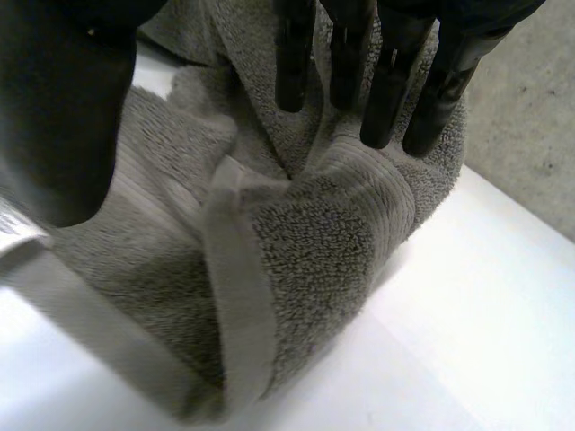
Of pixel (536, 315) and pixel (490, 166), the lower depth value goes to pixel (536, 315).
The camera sees pixel (502, 260) at a depth of 19 in.
The picture puts pixel (522, 321) at a depth of 16 in.
In the real scene, pixel (426, 404) and pixel (490, 166) are separated by 19 in, point to point.
Out of pixel (476, 327) and pixel (426, 404), closest to the camera is pixel (426, 404).
The distance from pixel (535, 155) to pixel (536, 315) is 12 in.
As the crow flies, pixel (522, 321) to pixel (502, 260) is 4 in.
The distance between the lens and pixel (535, 155) is 23 in.
